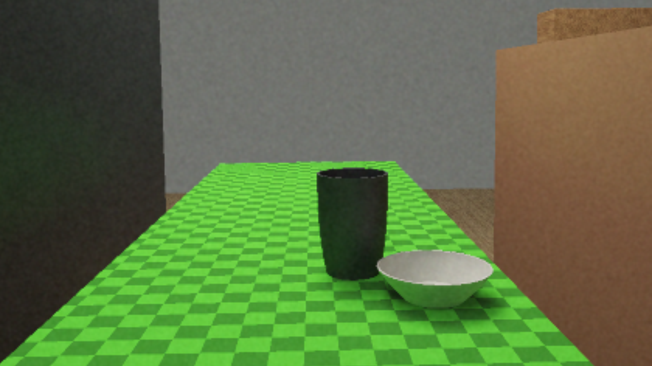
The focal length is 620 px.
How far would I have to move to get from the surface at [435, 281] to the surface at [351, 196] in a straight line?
Roughly 14.6 centimetres
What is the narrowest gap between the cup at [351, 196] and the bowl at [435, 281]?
Roughly 2.4 centimetres
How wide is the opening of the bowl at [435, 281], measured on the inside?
Roughly 12.8 centimetres
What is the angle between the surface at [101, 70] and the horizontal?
Roughly 90 degrees
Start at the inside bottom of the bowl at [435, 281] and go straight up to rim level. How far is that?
Roughly 3.2 centimetres
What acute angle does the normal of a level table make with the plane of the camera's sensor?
Roughly 10 degrees
